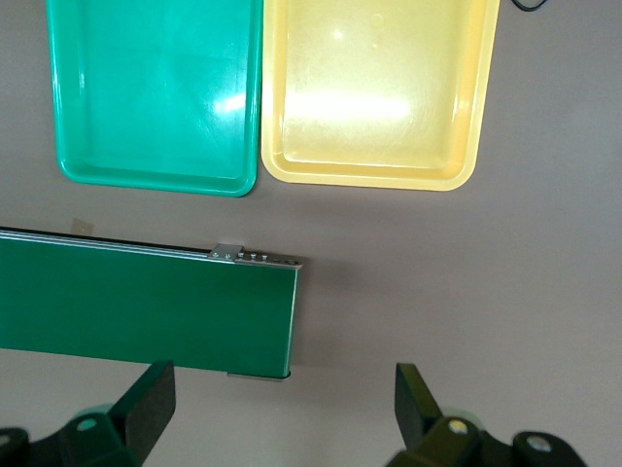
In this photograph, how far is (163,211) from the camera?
0.51 metres

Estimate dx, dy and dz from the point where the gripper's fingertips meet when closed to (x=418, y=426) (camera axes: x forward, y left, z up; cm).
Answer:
(-4.8, -4.3, 0.0)

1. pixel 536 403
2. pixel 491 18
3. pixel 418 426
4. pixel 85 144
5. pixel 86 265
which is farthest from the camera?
pixel 536 403

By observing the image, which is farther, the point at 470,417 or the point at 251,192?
the point at 470,417

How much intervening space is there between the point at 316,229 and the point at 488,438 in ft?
1.36

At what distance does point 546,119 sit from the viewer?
474 mm

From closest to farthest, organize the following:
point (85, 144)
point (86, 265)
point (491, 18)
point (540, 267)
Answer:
point (491, 18) → point (86, 265) → point (85, 144) → point (540, 267)

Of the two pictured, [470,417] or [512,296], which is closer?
[512,296]

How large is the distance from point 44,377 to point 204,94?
0.49 metres

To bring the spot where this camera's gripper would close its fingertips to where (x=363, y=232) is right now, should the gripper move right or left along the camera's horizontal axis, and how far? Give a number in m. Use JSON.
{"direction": "right", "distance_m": 0.079}

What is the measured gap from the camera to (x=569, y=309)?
1.749ft

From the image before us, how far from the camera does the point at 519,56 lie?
1.503 feet

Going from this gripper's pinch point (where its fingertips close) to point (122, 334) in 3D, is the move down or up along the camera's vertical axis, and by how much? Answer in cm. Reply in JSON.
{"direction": "down", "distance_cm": 6.6}

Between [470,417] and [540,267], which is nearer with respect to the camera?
[540,267]

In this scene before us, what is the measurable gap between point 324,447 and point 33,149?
0.60 metres

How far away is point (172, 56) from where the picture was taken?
1.519ft

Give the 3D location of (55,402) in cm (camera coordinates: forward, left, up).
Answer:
(57.8, 40.0, -25.9)

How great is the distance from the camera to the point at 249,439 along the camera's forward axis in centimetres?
58.9

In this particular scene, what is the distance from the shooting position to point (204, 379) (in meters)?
0.57

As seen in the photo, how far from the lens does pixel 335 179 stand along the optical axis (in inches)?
18.60

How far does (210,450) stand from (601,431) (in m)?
0.61

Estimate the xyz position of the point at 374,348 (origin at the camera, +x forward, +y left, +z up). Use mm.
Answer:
(550, -90, -166)

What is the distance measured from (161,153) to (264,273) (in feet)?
0.69

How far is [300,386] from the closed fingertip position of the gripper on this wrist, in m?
0.44

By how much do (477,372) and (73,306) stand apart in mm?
566

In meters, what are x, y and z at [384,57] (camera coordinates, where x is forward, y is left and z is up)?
(0.460, -0.087, 0.218)

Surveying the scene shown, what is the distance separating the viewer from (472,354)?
0.55 metres
